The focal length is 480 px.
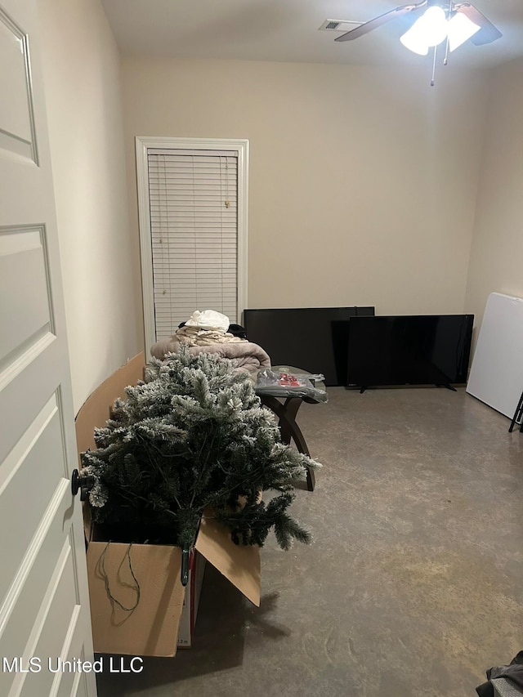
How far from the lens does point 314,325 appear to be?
4555 millimetres

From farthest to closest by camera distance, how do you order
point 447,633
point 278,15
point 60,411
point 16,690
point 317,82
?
point 317,82, point 278,15, point 447,633, point 60,411, point 16,690

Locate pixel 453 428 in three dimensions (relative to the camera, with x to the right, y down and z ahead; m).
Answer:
(1.53, 0.64, 3.77)

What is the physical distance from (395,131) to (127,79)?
2.37 metres

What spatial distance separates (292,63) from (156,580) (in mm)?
4085

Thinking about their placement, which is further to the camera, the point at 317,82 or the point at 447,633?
the point at 317,82

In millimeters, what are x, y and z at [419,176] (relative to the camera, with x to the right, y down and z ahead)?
(1489, -1623, 4473)

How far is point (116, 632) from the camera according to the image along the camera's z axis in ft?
5.27

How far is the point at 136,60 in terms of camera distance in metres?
3.89

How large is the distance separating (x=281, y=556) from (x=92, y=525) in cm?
98

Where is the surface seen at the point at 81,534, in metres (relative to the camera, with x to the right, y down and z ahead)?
(-0.50, 0.51, 1.31)

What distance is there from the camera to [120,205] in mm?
3693

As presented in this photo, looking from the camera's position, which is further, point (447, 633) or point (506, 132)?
point (506, 132)

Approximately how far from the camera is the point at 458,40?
270cm

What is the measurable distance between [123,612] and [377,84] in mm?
4404

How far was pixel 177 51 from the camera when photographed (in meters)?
3.79

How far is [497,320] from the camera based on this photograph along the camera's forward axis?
13.8ft

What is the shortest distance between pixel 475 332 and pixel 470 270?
0.63m

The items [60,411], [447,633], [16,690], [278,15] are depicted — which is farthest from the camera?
[278,15]

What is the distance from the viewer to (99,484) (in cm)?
170

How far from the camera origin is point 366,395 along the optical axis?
4.42 meters

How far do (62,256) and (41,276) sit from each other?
98 centimetres

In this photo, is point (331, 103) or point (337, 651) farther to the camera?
point (331, 103)
